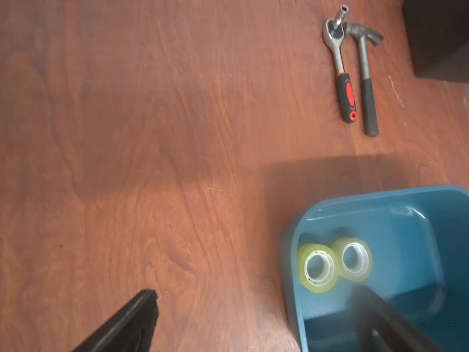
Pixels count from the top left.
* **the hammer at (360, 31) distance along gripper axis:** 31.5cm
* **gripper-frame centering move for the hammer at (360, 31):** Right by 15.9cm, then up by 12.9cm
